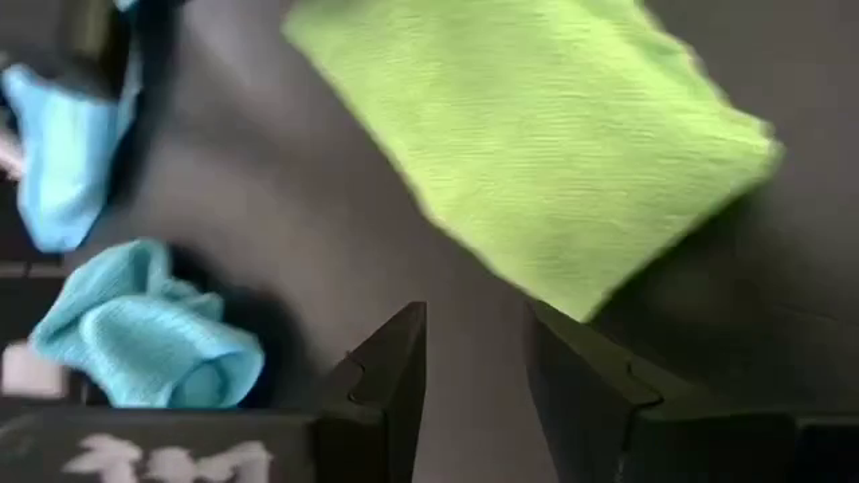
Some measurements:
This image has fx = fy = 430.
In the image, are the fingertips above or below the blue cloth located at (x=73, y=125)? below
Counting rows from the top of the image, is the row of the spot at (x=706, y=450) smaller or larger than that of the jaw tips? larger
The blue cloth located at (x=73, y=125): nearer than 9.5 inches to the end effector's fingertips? no
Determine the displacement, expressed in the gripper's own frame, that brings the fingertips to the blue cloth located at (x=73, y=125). 11.3 inches left; 1.1 inches up; 9.7 inches forward
